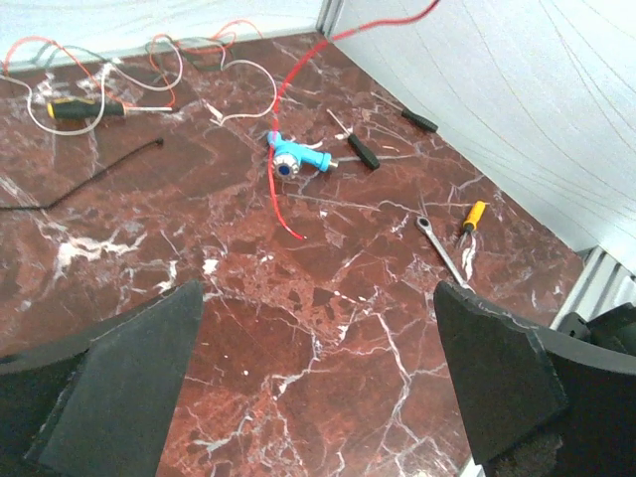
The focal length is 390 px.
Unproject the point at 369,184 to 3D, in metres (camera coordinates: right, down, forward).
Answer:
(0.076, -0.084, 0.590)

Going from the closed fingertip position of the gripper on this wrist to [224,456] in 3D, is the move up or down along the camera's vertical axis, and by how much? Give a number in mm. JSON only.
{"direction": "down", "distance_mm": 164}

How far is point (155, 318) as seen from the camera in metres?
0.109

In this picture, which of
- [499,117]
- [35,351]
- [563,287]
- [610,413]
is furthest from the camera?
[499,117]

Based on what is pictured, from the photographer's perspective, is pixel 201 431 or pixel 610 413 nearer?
pixel 610 413

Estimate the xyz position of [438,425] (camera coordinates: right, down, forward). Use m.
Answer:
(0.124, 0.192, 0.399)

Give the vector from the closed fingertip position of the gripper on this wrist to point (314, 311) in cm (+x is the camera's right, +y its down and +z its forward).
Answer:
(0.1, 6.2, 28.2)

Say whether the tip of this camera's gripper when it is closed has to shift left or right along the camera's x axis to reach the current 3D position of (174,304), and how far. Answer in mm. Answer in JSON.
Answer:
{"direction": "left", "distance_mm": 40}

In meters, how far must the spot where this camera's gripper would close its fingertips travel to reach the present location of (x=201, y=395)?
0.251

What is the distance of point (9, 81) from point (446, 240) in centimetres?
61.6

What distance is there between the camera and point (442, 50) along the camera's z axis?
73.3cm

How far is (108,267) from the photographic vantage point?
387 mm

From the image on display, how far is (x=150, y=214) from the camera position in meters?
0.438

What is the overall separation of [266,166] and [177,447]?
1.170ft

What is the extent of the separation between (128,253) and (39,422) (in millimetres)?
370

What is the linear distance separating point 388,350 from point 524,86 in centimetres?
52.9

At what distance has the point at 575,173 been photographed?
2.194 feet

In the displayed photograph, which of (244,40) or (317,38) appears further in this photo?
(317,38)

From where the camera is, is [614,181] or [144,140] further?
[614,181]

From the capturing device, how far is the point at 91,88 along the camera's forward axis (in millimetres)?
522

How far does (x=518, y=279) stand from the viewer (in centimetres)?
57.1

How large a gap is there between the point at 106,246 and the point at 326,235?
0.252m

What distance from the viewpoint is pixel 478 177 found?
27.50 inches

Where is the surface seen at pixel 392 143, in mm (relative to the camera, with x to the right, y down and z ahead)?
(126, -166, 672)

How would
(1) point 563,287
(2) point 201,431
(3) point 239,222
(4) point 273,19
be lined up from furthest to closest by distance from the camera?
(4) point 273,19 → (1) point 563,287 → (3) point 239,222 → (2) point 201,431

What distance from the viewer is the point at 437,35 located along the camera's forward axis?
727mm

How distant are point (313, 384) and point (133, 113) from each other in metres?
0.420
